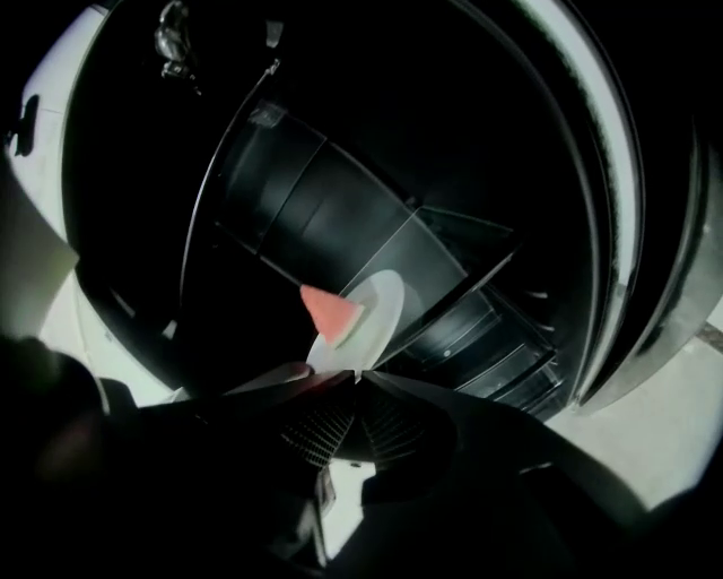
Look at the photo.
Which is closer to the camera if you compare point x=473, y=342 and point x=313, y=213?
Point x=313, y=213.
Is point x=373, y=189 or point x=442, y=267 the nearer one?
Point x=373, y=189.
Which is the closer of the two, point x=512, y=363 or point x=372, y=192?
Point x=372, y=192.
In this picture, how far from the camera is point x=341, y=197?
0.296 m.
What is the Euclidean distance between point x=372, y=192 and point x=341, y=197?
0.057 m.
